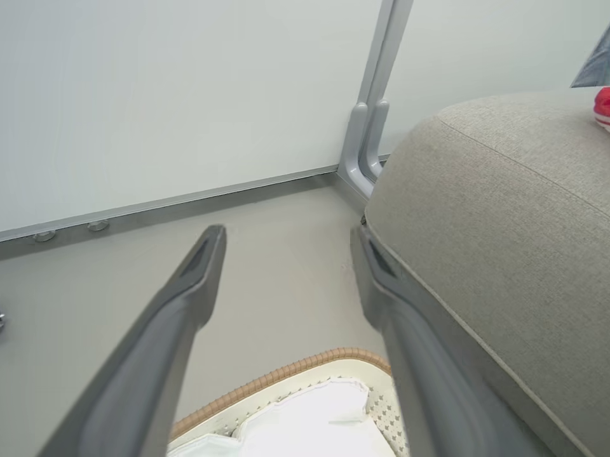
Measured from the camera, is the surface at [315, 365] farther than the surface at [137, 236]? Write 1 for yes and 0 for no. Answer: 0
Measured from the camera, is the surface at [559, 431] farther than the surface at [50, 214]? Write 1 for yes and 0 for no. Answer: 0
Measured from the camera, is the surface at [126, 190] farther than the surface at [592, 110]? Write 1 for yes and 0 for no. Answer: 1
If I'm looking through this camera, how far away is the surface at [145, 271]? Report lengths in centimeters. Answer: 55.1
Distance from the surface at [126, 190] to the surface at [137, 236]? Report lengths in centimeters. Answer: 11.1
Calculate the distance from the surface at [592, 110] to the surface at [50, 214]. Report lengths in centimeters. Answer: 86.1
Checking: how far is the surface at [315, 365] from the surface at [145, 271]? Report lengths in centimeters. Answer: 37.7
